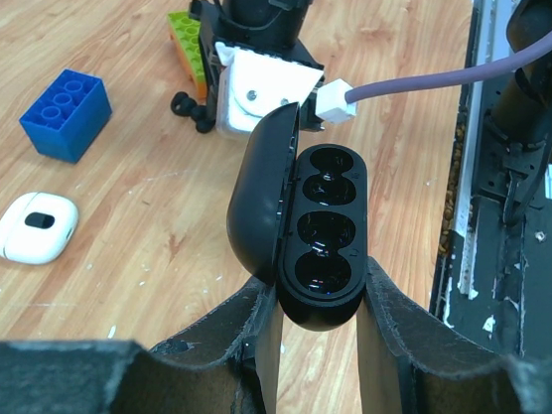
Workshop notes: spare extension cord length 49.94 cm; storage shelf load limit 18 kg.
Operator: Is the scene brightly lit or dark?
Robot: Brightly lit
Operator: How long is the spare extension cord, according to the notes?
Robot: 49.94 cm
Operator: What's the as-the-crow-flies distance from the small white rounded-square case at pixel 36,227 to pixel 40,144? A rough figure will do.
Robot: Roughly 0.08 meters in a straight line.
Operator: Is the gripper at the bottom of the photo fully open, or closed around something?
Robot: Closed around something
Operator: The black oval charging case at pixel 319,220 or the small white rounded-square case at pixel 36,227, which one's closer?
Robot: Should be the black oval charging case.
Operator: How much distance separates the camera from pixel 284,121? A rough figure will do.
Robot: 0.13 meters from the camera.
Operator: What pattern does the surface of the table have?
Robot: Light wood grain
